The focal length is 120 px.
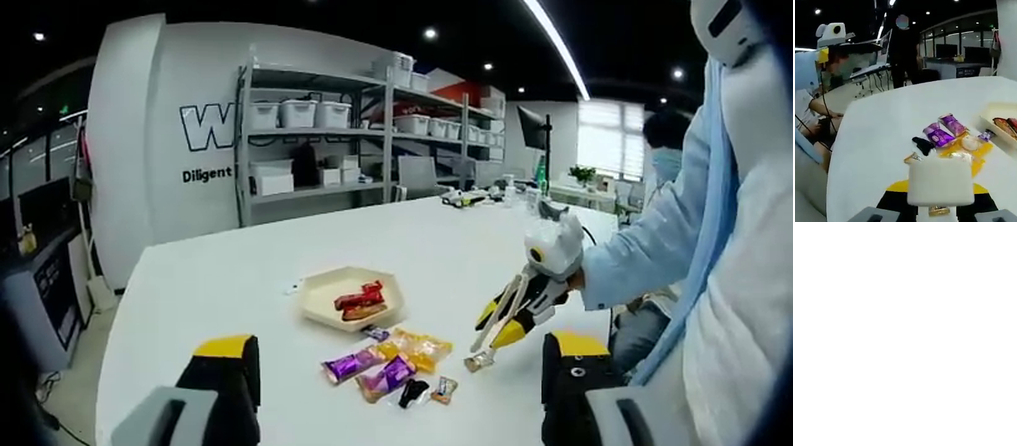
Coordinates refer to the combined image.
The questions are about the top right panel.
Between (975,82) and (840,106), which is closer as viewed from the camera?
(975,82)

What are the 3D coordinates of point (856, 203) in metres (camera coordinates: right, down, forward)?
(-0.088, 0.136, 0.140)

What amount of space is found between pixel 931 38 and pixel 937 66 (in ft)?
11.353

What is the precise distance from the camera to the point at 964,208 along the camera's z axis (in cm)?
4.9

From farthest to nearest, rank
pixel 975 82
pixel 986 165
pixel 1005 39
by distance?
pixel 1005 39 → pixel 975 82 → pixel 986 165

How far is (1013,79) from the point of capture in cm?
164.8

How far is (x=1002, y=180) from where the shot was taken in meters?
0.121

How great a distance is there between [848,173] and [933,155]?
0.171 meters

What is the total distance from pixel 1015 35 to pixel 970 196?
2746 mm

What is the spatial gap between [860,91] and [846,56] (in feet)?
13.135

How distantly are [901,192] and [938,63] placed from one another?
8.808ft

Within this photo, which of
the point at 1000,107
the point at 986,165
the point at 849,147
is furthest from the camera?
the point at 1000,107

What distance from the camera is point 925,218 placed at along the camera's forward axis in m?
0.109

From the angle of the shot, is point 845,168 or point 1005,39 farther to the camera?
point 1005,39

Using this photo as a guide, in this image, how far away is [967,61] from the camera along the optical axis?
2.081m

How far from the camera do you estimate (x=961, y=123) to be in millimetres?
283

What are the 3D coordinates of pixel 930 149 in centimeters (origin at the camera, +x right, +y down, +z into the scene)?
(4.6, 7.2, 21.9)

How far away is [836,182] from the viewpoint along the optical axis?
0.588 feet

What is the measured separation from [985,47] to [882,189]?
3915 millimetres

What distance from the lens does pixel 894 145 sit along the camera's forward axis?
25.4cm

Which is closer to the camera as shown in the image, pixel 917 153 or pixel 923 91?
pixel 917 153

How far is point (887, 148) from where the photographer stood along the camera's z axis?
0.247m

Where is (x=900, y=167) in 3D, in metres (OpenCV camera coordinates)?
(-0.013, 0.097, 0.196)
